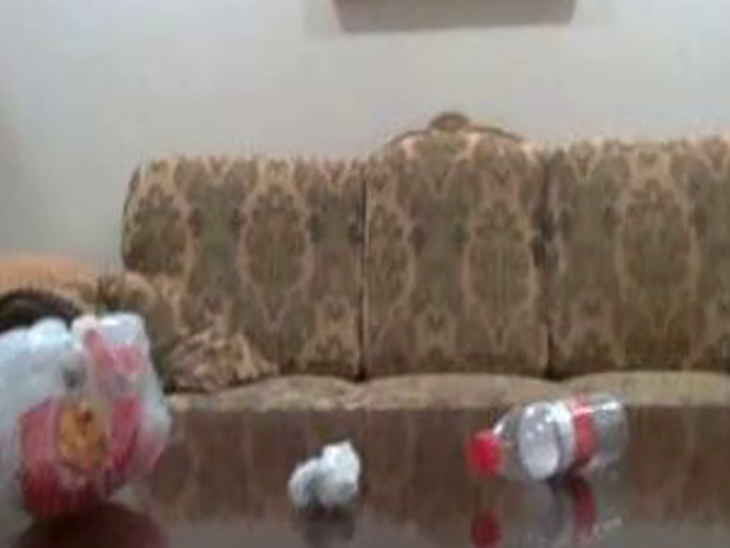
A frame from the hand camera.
Need the farther of pixel [207, 115] and pixel [529, 544] from the camera.

I'd go with pixel [207, 115].

Pixel [660, 372] is how far from the camera in centimetres?

228 cm.

depth from camera for pixel [30, 347]
(in centimetres)

Approximately 79 cm.

